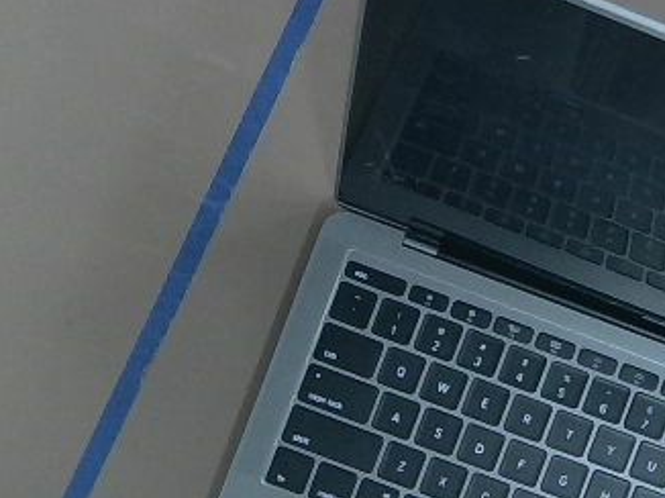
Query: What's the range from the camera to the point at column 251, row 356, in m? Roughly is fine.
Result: 0.42 meters
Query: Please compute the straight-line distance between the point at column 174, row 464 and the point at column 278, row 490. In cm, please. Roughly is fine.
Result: 5 centimeters
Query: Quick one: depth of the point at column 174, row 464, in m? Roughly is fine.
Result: 0.43 meters
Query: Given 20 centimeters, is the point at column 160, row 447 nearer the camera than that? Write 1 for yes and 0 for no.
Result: 0
